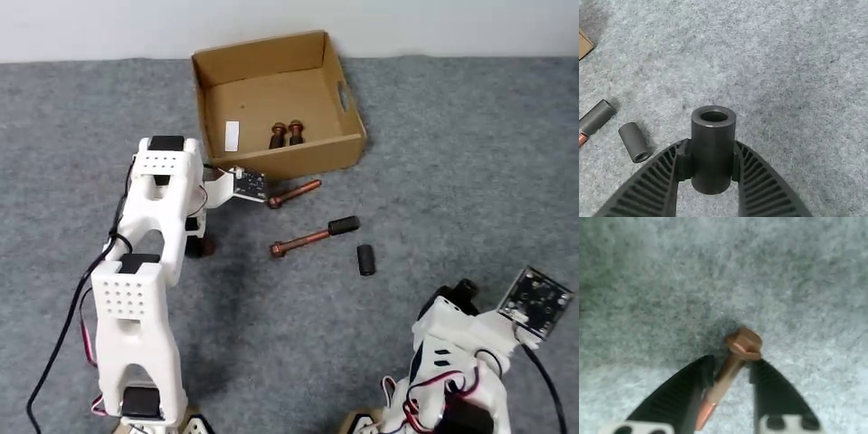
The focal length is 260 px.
Where along the depth axis is the loose sleeve located at (635, 142), counting from the camera (centimetres)? Round it. Write numbers in words.
twenty-four centimetres
depth of the upright black sleeve located at (712, 149)
In centimetres, please. Round it. Write numbers in words.
twelve centimetres
The spot at pixel (701, 118) closer than the spot at pixel (810, 15)? Write 1 for yes and 0 for no.
1
whats closer to the camera the spot at pixel (643, 13) or the spot at pixel (629, 164)
the spot at pixel (629, 164)
Farther one, the spot at pixel (829, 53) or the spot at pixel (696, 23)?
the spot at pixel (696, 23)
